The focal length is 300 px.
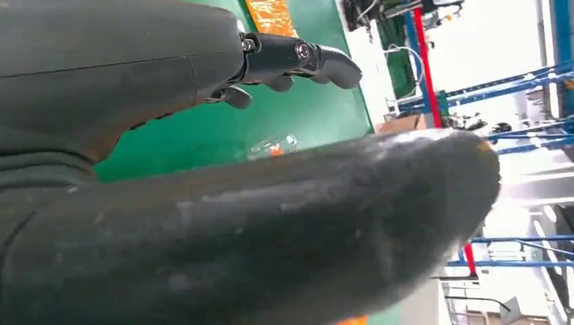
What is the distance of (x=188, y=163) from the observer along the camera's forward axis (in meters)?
0.280

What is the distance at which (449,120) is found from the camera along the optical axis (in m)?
4.147

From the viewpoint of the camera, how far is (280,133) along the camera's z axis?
442 millimetres
